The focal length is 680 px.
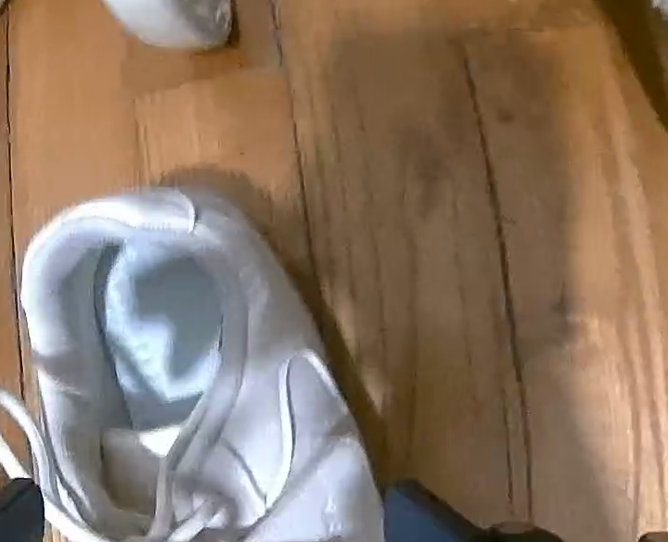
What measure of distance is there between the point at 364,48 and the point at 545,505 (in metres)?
0.18

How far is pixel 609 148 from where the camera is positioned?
239mm

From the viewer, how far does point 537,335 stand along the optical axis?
0.774 ft

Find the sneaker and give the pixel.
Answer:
[210,430]

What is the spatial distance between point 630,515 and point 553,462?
37 mm

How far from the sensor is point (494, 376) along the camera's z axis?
0.24 m

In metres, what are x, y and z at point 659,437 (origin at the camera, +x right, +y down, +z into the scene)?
(0.119, 0.057, 0.227)

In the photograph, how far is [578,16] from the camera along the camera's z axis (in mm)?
245

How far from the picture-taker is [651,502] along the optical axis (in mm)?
225

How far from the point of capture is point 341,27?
25.6 centimetres

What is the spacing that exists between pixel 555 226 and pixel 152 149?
6.01 inches

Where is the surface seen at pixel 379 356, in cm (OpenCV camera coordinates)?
(1.6, 2.9, 24.2)

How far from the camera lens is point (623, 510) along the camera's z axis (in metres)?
0.23

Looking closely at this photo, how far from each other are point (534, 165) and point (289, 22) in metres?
0.11

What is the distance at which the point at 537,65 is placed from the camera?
0.804 ft
